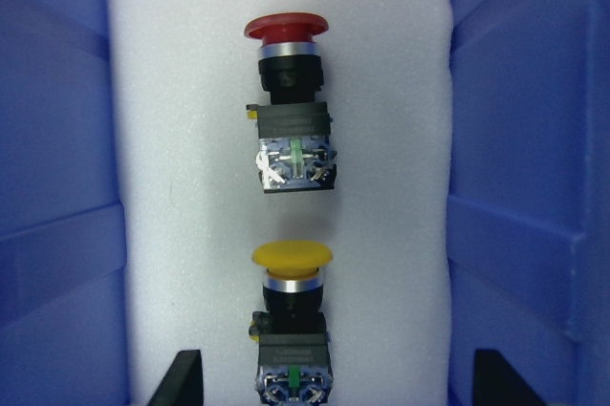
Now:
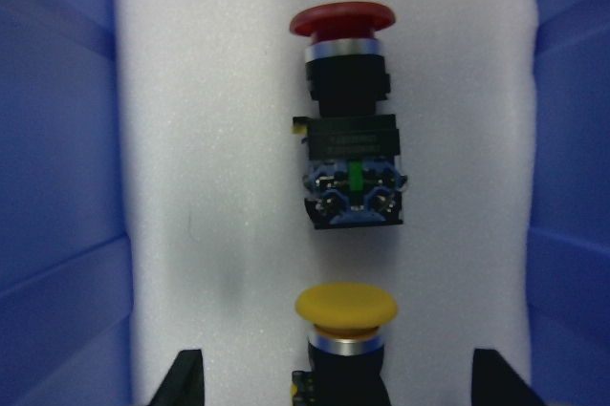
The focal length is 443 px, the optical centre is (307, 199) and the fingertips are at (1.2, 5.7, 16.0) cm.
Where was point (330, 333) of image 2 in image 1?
[278, 276]
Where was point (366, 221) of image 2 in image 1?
[305, 186]
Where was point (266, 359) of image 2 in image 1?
[233, 302]
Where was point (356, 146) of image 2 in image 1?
[295, 127]
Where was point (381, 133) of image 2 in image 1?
[314, 117]
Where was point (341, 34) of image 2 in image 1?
[285, 39]
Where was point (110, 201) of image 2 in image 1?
[106, 174]
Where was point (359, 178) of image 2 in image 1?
[299, 153]
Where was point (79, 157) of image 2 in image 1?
[81, 137]
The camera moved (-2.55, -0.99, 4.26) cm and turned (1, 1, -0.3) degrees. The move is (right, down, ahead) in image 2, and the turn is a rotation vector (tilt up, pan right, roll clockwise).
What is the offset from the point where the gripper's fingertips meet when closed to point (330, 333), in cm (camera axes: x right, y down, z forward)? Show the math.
Same point in image 1: (278, 276)
Lens distortion: small
Without the rotation = (278, 276) rotated by (-1, -1, 0.3) degrees = (270, 284)
Parallax in x = 270 − 330 = -60 px
Pixels from centre = 270 − 307 = -37 px
Depth = (focal length × move right − pixels from centre × move ahead) / parallax = (443 × (-2.55) − (-37) × 4.26) / (-60) = (-1129.65 − (-157.62)) / (-60) = -972.03 / (-60) = 16.2 cm
Right of the camera = (x − centre x) × depth / focal length = (330 − 307) × 16.2 / 443 = 0.8 cm
Down from the camera = (y − centre y) × depth / focal length = (333 − 199) × 16.2 / 443 = 4.9 cm
From the fingertips = (right, down, depth) − fingertips = (0.8, 4.9, 16.2) − (1.2, 5.7, 16.0) = (-0.4, -0.8, 0.2) cm
Between the fingers? yes
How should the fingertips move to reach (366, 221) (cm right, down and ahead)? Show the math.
Same point in image 1: (305, 186)
Lens distortion: small
Without the rotation = (305, 186) rotated by (-1, -1, 0.3) degrees = (297, 194)
Parallax in x = 297 − 366 = -69 px
Pixels from centre = 297 − 307 = -10 px
Depth = (focal length × move right − pixels from centre × move ahead) / parallax = (443 × (-2.55) − (-10) × 4.26) / (-69) = (-1129.65 − (-42.6)) / (-69) = -1087.05 / (-69) = 15.8 cm
Right of the camera = (x − centre x) × depth / focal length = (366 − 307) × 15.8 / 443 = 2.1 cm
Down from the camera = (y − centre y) × depth / focal length = (221 − 199) × 15.8 / 443 = 0.8 cm
From the fingertips = (right, down, depth) − fingertips = (2.1, 0.8, 15.8) − (1.2, 5.7, 16.0) = (0.9, -4.9, -0.2) cm
Between the fingers? no
